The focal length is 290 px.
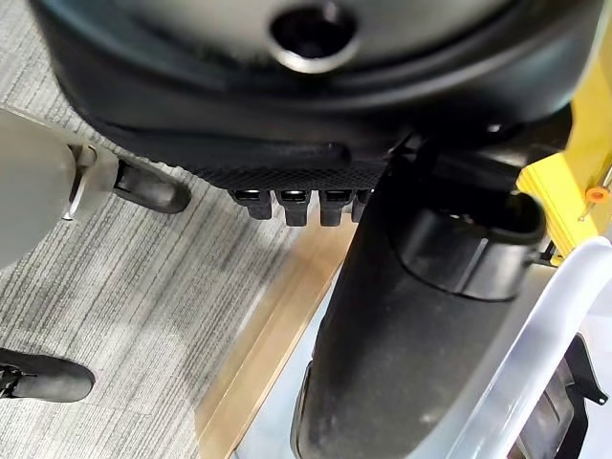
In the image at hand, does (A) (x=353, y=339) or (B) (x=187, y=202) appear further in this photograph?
(B) (x=187, y=202)

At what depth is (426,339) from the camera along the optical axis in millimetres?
66

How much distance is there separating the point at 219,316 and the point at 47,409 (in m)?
0.324

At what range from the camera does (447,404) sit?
74 mm

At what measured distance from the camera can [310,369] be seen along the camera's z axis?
0.099 metres

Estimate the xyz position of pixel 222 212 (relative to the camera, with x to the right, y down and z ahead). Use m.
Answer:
(-0.187, -0.053, 0.547)

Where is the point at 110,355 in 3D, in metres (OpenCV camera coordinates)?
(-0.382, 0.207, 0.523)

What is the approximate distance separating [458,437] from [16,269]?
25.16 inches

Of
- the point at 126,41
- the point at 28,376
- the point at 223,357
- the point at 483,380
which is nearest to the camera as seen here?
the point at 126,41

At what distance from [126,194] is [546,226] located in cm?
54.8

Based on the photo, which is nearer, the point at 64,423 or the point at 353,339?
the point at 353,339

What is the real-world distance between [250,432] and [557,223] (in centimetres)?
79.0

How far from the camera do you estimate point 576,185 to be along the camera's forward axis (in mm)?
681

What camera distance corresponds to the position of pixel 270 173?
0.097 m

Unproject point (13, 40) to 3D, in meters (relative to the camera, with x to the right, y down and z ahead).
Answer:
(-0.441, -0.287, 0.396)

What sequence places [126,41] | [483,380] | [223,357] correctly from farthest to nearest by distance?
1. [223,357]
2. [483,380]
3. [126,41]

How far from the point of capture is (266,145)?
6.1 cm

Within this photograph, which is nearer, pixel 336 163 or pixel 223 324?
pixel 336 163

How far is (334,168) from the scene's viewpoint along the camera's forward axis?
0.072 m

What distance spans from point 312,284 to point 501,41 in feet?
1.528

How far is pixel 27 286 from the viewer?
46.2 cm

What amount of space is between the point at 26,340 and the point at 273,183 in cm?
62.8

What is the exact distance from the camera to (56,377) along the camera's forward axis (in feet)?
1.538
